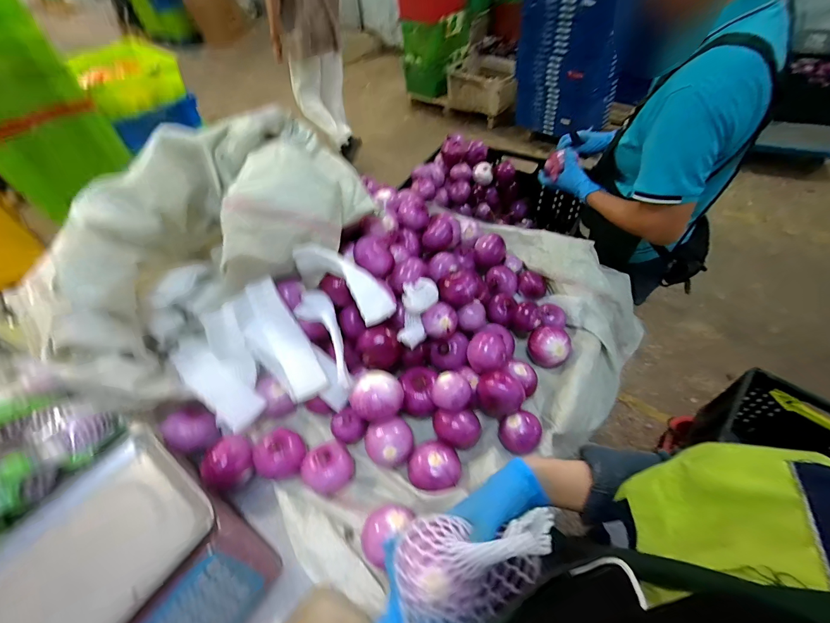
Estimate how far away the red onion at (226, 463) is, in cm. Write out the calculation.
Edge pixels: (226, 435), (226, 492)
Physical size ≈ 10.0 cm
Size in the image = 492 - 435 = 57 px
Focal length ≈ 360 px
Depth = focal length * physical size / size in the image = 360 * 10.0 / 57 = 63.2 cm
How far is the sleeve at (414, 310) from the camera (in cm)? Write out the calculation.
Edge pixels: (421, 277), (413, 349)
Physical size ≈ 14.1 cm
Size in the image = sqrt((421 - 413)^2 + (349 - 277)^2) = 72 px
Depth = focal length * physical size / size in the image = 360 * 14.1 / 72 = 70.5 cm
